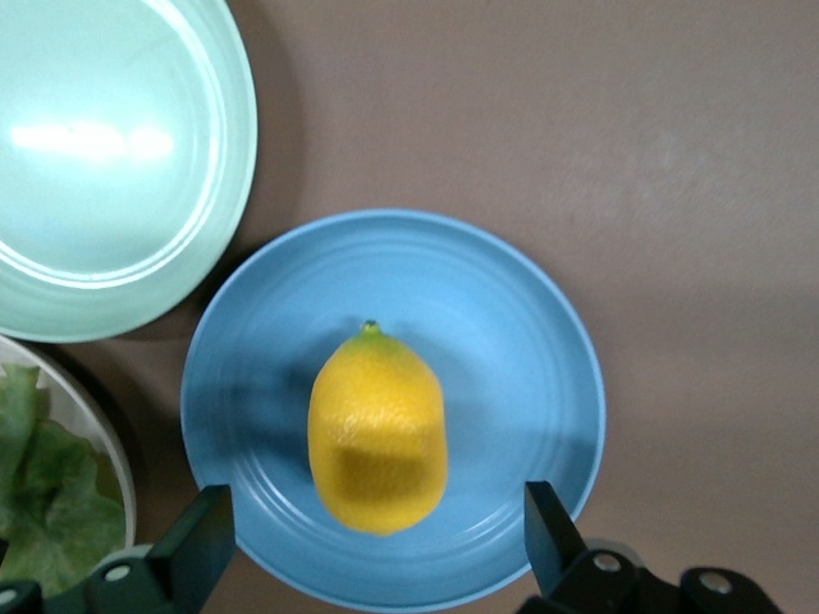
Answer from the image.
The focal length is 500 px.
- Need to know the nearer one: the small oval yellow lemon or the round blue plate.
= small oval yellow lemon
